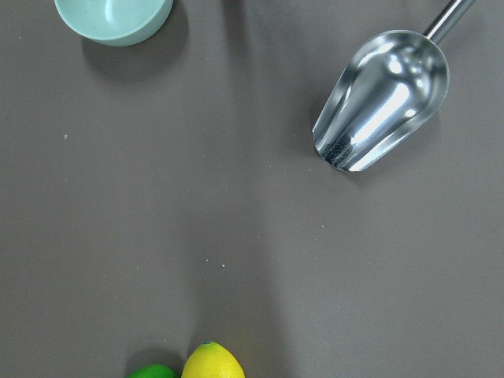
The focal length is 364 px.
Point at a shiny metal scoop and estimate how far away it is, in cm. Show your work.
Position in the image: (382, 97)
Endpoints: (365, 43), (431, 116)
Size in pixels = √((431 − 365)² + (116 − 43)²) = 98 px
True size ≈ 9.8 cm
Distance from the camera = focal length × true size / size in pixels = 364 × 9.8 / 98 = 36.4 cm
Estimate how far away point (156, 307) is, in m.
0.413
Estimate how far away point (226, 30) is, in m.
0.424
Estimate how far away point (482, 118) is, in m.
0.380
